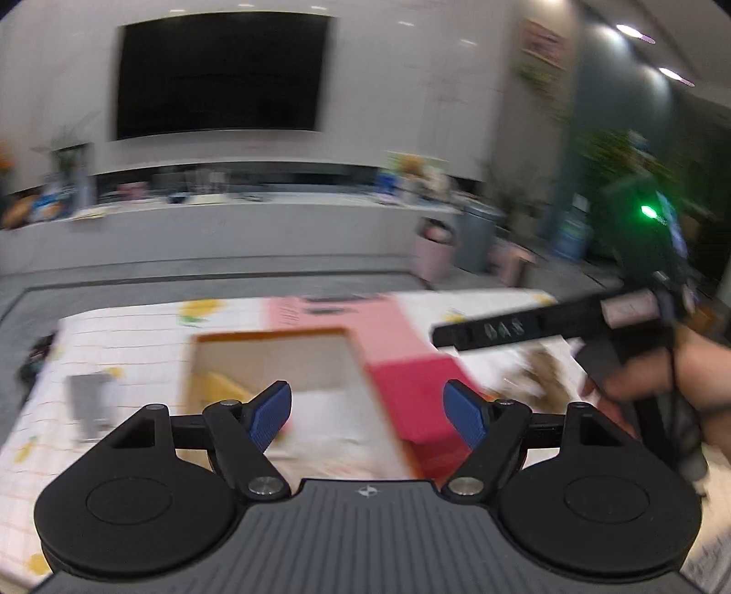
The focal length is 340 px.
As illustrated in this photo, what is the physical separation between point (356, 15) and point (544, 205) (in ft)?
6.628

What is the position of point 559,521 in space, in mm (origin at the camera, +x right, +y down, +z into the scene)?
(36, 40, 46)

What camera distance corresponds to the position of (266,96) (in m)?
1.462

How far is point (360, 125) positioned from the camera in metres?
1.776

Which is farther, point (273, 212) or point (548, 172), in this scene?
point (548, 172)

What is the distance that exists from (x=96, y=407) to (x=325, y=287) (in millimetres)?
1288

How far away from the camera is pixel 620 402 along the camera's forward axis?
154 millimetres

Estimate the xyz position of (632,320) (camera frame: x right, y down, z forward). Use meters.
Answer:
(0.128, 0.007, 0.127)

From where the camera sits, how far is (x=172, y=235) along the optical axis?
1551 millimetres

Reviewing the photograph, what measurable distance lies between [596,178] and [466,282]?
176.6 centimetres

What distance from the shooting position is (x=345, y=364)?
18.25 inches

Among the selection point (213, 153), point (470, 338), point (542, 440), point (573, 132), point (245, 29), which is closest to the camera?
point (542, 440)

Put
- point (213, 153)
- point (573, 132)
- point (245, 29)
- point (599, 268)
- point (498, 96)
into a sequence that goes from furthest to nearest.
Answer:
point (599, 268)
point (573, 132)
point (498, 96)
point (213, 153)
point (245, 29)

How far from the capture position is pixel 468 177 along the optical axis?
7.034ft

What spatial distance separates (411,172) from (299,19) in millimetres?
1132

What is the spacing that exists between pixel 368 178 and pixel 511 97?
1202mm

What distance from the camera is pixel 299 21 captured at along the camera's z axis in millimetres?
1268

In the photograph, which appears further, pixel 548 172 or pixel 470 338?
pixel 548 172

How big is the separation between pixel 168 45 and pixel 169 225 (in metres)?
0.987

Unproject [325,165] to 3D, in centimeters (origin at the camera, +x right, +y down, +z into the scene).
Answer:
(-23.7, -81.7, 186.6)

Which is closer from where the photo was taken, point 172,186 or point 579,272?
point 172,186

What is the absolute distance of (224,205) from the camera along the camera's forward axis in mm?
1565

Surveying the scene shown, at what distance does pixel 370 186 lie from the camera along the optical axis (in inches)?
79.26
